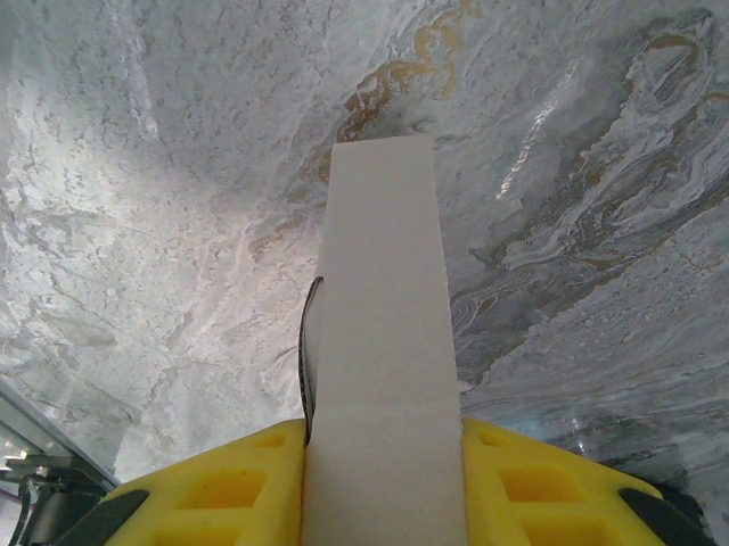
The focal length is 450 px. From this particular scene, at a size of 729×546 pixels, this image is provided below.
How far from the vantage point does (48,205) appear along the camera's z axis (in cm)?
16.5

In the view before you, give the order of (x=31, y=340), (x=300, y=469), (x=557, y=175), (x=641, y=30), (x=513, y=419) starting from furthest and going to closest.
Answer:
(x=513, y=419) → (x=31, y=340) → (x=557, y=175) → (x=641, y=30) → (x=300, y=469)

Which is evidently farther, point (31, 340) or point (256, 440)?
point (31, 340)

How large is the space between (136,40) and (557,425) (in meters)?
0.353

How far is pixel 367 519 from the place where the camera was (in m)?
0.074

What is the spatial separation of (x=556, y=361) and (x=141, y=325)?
0.753 feet

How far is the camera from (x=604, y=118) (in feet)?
0.433

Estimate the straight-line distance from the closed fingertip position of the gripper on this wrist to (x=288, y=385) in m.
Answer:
0.208

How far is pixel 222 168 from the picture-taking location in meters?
0.150

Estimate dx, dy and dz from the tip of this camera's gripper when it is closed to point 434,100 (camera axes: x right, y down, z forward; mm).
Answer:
(17, -85, 36)

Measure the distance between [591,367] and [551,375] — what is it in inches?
0.91

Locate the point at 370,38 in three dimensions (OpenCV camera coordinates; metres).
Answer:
(0.000, -0.061, 0.115)

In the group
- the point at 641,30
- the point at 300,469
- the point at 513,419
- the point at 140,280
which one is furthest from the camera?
the point at 513,419

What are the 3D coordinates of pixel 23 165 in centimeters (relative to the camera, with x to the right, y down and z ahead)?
(-11.8, -3.7, 15.0)

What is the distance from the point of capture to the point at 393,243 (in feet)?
0.334

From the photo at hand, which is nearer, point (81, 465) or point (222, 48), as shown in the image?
point (222, 48)

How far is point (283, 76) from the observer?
0.124 metres

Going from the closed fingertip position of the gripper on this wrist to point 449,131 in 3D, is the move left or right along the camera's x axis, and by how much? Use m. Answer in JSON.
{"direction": "right", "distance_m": 0.023}

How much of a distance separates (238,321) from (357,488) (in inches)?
6.54

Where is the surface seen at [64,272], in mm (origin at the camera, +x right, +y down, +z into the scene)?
(-137, -1, 198)

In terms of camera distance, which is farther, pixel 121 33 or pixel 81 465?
pixel 81 465

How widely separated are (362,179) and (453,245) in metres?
0.073

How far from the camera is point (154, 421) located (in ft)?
1.153

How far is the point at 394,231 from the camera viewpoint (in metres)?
0.104

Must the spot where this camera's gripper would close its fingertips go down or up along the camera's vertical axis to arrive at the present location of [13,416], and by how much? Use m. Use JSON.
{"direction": "down", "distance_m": 0.079}

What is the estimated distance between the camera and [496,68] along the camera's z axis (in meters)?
0.121

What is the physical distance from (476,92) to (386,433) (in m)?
0.097
